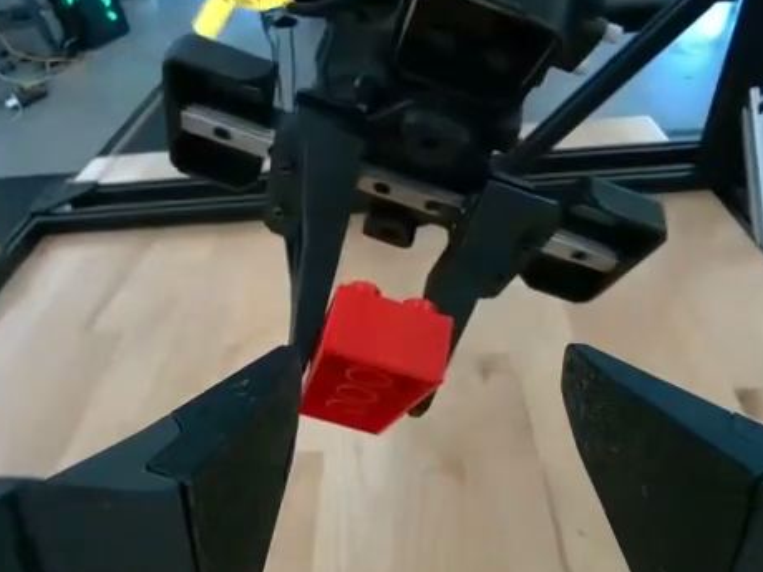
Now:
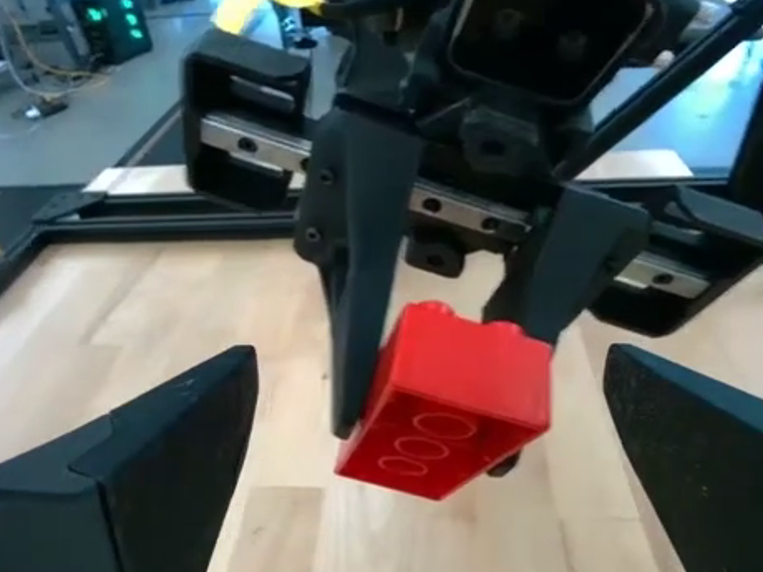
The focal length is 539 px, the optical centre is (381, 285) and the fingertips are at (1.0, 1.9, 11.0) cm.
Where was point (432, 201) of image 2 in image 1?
[381, 185]
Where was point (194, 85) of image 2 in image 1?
[172, 83]
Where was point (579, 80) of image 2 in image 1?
[509, 84]
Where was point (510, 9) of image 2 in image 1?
[439, 28]
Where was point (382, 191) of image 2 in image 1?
[331, 181]
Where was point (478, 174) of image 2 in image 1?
[419, 165]
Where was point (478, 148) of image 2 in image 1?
[416, 144]
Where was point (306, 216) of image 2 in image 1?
[272, 197]
